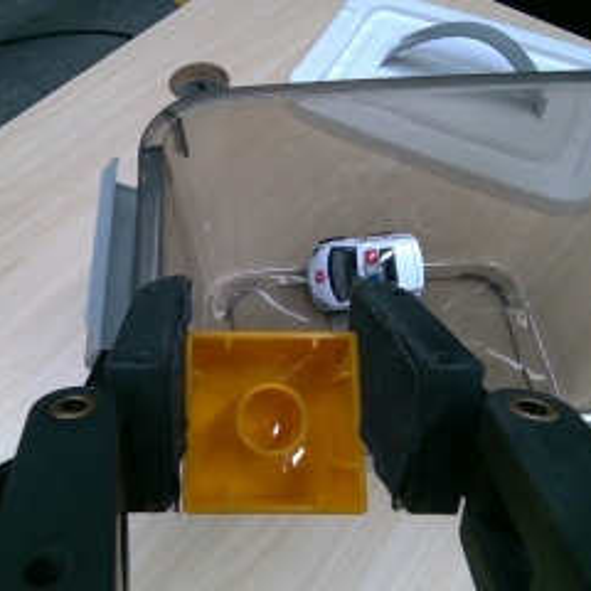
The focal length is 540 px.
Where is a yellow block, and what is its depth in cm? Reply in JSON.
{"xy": [272, 459], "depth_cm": 9.1}
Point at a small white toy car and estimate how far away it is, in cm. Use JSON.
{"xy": [382, 257], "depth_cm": 29.1}
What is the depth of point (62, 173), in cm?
39.5
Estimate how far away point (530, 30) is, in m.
0.457
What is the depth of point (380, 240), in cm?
29.5
